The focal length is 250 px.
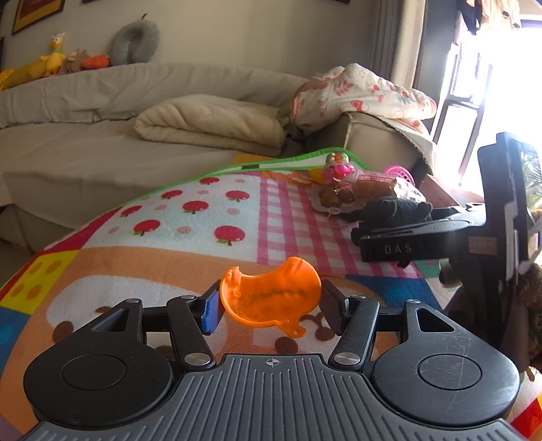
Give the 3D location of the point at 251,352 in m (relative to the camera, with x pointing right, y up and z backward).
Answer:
(-0.013, -0.083, -0.148)

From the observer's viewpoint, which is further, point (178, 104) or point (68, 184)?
point (178, 104)

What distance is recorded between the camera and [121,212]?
288 millimetres

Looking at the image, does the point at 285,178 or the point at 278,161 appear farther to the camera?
the point at 278,161

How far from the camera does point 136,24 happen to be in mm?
881

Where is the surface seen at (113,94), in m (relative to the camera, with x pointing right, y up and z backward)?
(-0.750, 0.618, -0.921)

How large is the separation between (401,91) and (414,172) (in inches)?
8.95

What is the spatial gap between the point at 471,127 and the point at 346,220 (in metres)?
2.92

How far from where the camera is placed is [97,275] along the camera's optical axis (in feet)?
0.58

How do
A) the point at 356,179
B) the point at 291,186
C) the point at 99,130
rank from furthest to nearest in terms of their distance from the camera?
1. the point at 99,130
2. the point at 291,186
3. the point at 356,179

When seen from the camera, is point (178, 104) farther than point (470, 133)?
No

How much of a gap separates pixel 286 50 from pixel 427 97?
0.83 metres

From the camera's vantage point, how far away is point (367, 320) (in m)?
0.08

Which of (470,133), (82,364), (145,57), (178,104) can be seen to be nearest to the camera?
(82,364)

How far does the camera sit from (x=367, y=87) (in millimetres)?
536

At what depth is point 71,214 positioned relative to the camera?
22.10 inches

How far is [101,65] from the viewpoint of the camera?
91.7cm

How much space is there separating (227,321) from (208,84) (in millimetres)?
1050

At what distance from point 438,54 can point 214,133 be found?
1.06 metres

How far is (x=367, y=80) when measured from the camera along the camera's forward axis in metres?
0.54

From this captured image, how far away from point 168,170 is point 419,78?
0.96 m

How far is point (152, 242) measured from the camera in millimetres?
220

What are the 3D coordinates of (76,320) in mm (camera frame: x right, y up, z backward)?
(-143, -70, -135)
